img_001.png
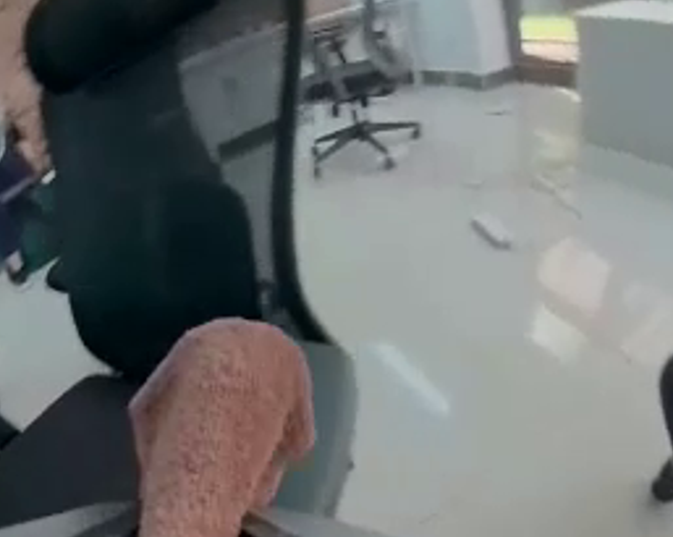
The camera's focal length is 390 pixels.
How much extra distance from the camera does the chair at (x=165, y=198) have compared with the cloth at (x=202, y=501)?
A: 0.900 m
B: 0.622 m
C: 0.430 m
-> C
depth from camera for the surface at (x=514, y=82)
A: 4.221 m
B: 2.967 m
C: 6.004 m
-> B
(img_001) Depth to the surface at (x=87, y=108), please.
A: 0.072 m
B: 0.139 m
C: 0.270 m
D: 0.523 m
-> D
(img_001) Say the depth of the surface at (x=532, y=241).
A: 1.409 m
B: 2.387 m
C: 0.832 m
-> A
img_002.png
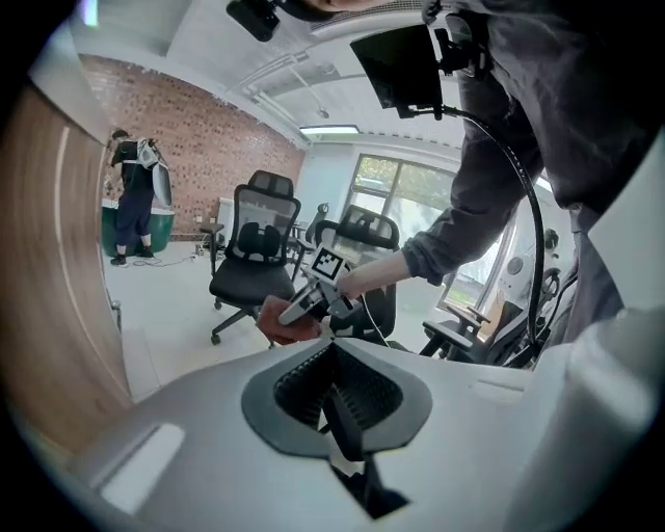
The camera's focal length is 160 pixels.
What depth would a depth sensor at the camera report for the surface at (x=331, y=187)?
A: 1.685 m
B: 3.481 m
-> B
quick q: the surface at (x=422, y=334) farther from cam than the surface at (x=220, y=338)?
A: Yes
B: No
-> A
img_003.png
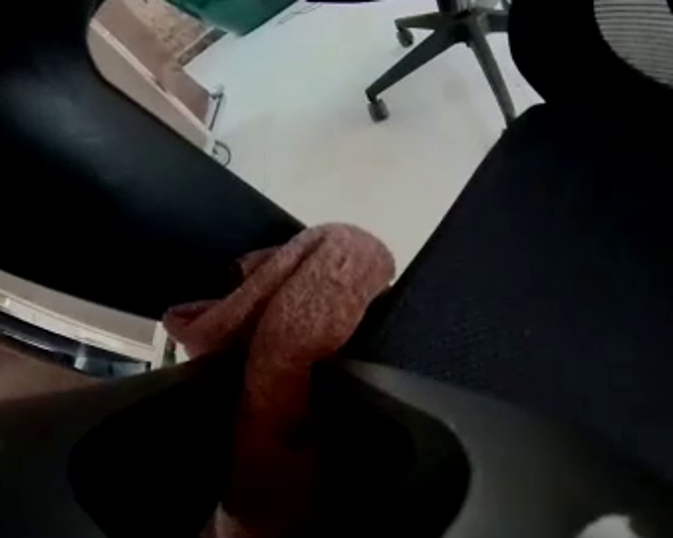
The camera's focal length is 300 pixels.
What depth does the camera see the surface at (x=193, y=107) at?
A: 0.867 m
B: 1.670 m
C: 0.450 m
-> A
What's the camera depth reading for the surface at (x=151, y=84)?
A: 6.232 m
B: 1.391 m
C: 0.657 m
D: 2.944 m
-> C
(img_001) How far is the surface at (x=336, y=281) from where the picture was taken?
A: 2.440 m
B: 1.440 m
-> B
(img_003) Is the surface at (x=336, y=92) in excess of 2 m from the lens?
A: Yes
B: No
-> B
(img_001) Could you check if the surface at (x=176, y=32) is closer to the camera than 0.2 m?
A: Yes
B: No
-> B
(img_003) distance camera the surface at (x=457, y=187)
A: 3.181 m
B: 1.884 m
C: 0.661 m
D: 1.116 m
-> C
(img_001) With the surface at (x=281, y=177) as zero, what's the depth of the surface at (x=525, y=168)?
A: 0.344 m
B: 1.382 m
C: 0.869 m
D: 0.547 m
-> B
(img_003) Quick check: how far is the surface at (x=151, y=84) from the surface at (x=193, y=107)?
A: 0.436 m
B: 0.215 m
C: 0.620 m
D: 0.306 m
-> B
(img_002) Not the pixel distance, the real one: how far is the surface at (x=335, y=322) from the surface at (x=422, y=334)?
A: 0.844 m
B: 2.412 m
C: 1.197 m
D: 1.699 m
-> D
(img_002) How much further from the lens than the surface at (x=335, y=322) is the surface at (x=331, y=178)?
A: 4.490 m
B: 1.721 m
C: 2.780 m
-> C
